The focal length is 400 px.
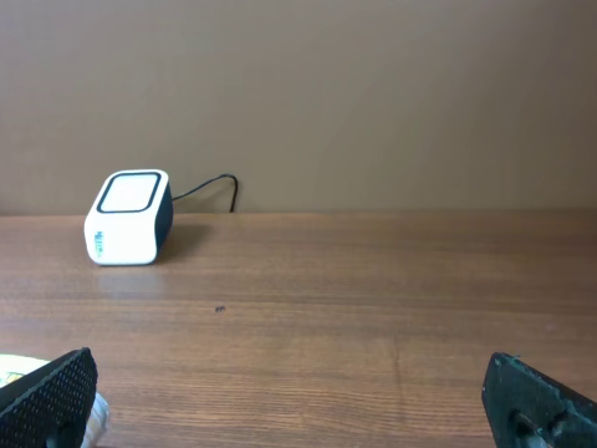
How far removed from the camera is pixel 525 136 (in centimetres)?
56.9

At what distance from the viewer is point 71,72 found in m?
0.564

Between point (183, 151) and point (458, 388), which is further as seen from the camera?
point (183, 151)

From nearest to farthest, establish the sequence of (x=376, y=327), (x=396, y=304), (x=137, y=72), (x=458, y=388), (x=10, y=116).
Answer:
(x=458, y=388)
(x=376, y=327)
(x=396, y=304)
(x=137, y=72)
(x=10, y=116)

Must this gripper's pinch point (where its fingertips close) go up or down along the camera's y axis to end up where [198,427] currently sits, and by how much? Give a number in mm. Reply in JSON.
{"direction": "down", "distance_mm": 114}

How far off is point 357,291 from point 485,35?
1.207 feet

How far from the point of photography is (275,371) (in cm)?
33.9

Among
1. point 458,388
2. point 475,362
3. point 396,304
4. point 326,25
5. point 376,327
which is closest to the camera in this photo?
point 458,388

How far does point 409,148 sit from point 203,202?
1.071 ft

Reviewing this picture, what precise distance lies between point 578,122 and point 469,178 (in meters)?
0.157

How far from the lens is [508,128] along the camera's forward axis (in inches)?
22.30

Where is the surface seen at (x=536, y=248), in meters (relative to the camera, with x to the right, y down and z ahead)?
(0.299, 0.031, 0.511)

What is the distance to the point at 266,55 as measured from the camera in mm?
540

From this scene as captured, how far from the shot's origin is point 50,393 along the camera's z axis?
0.076m

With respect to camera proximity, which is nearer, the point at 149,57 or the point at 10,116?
the point at 149,57

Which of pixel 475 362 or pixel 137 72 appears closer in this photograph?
pixel 475 362

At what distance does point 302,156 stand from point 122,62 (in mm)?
285

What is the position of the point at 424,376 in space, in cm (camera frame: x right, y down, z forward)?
(10.3, 12.4, 33.0)

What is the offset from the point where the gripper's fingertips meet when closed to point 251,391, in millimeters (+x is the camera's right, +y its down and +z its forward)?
(-35, 99, 225)

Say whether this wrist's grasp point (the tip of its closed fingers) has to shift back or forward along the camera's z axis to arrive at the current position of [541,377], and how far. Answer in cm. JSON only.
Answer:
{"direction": "back", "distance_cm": 1.7}

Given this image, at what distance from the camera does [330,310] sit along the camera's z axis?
16.22 inches

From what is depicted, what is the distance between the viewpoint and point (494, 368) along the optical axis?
3.61 inches

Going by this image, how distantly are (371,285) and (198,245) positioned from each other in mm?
239

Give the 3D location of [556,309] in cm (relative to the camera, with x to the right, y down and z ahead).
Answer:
(25.5, 8.5, 40.2)

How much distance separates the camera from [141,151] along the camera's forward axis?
61.1 centimetres

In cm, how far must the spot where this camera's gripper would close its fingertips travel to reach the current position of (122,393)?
28.5

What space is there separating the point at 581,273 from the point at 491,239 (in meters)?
0.106
